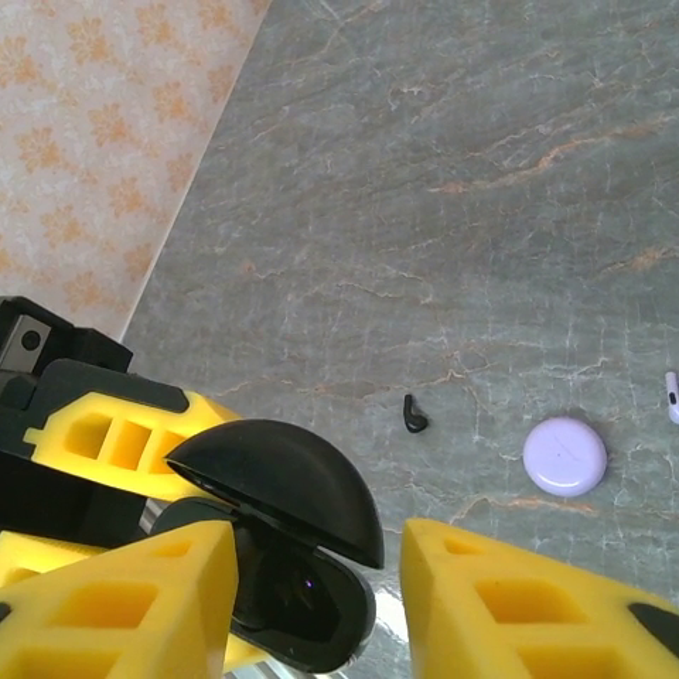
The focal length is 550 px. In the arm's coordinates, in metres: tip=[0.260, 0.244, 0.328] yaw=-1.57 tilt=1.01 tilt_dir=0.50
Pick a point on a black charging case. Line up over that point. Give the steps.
Black charging case: at (294, 498)
Going straight down, the gripper lands at: (324, 543)
Offset right in the picture ~ -0.004 m
Offset up in the picture ~ 0.007 m
Picture right, in the arm's axes = (cos(yaw), sin(yaw)) = (cos(-1.57), sin(-1.57)) = (0.001, -1.000)
Picture up, in the arm's axes = (-sin(yaw), cos(yaw)) = (1.000, 0.001)
Move = offset right * picture right + offset up * picture up = -0.004 * (0.001, -1.000) + 0.007 * (1.000, 0.001) = (0.007, 0.004) m
Target = tip + move = (0.260, 0.244) + (0.007, 0.004) = (0.267, 0.248) m
Distance to move = sqrt(0.007**2 + 0.004**2) = 0.008 m
Lined up already (within 0.02 m)? 0.008 < 0.02, so yes
